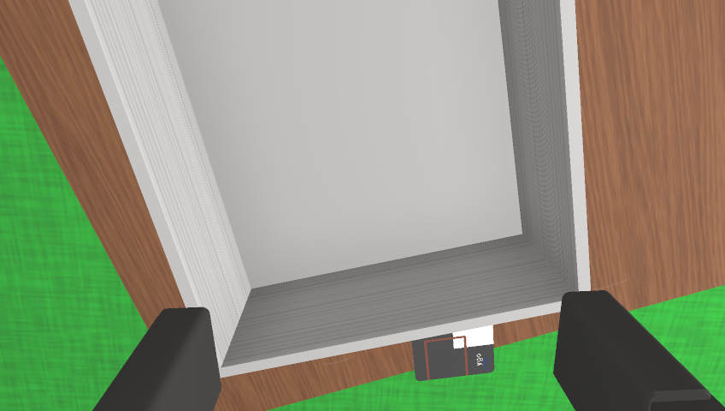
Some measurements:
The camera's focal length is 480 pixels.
> Looking at this frame, how far are the fingertips from the bin at (351, 163)?
approximately 18.1 centimeters
> By how much, and which way, is the spot at pixel (522, 384) off to the side of the gripper?
11.0 centimeters to the right
> In the direction the gripper is pointing, how far off is the spot at pixel (589, 80)?
approximately 18.4 centimeters
> In the wrist camera's image, what's the vertical gap between the spot at pixel (522, 384) and the gripper's pointing direction?
16.6 centimeters down
> What horizontal-and-vertical displacement aligns the gripper with the spot at pixel (589, 80)?
12.4 centimeters to the right and 3.8 centimeters up
> What is the depth value of the spot at pixel (522, 384)?
approximately 33.2 centimeters
> Along the gripper's axis, how far is the spot at pixel (90, 272) ahead of the jaws?
approximately 18.3 centimeters
> Where does the spot at pixel (90, 272) sit, left or right, with respect to the gripper?
left
